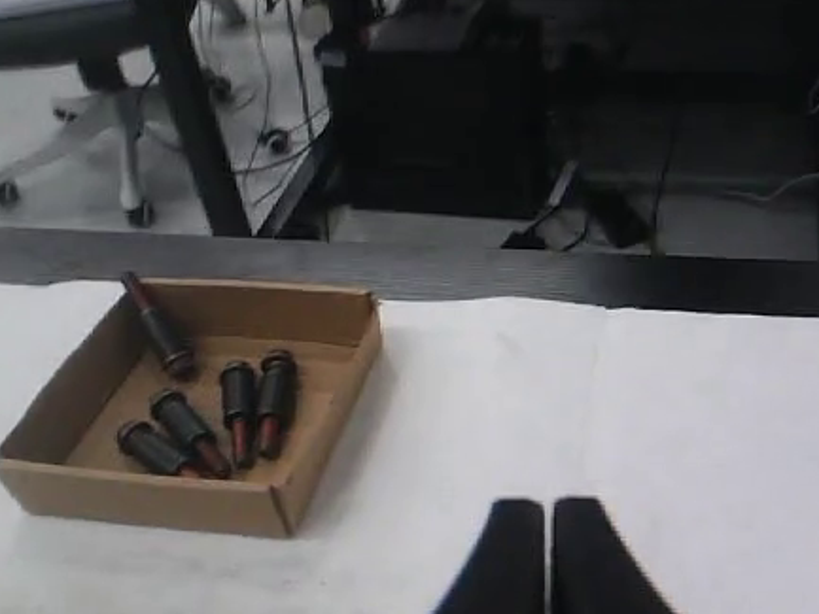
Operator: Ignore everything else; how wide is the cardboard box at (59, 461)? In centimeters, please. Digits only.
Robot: 16.7
